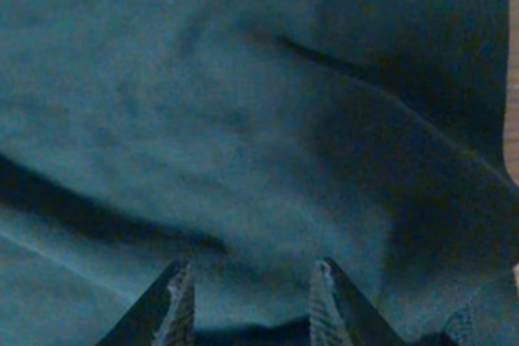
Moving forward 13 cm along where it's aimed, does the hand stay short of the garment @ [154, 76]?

No.

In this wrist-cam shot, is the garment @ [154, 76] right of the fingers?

No.

